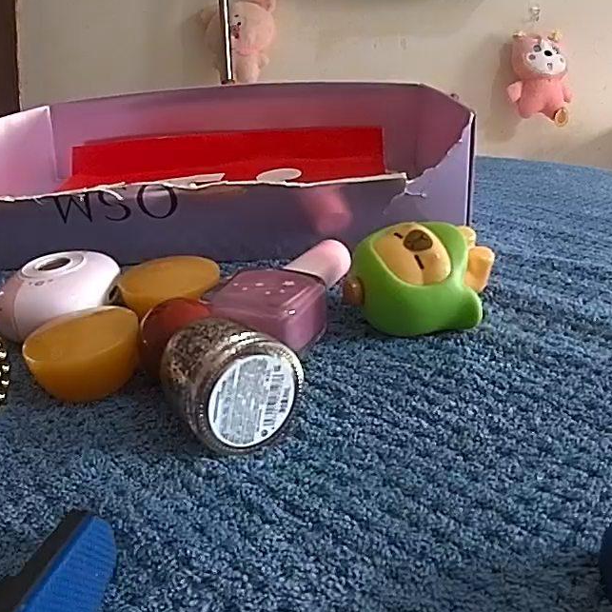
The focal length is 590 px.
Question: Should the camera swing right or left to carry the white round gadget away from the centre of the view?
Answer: Right

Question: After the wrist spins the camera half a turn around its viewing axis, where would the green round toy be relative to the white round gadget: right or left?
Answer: Left

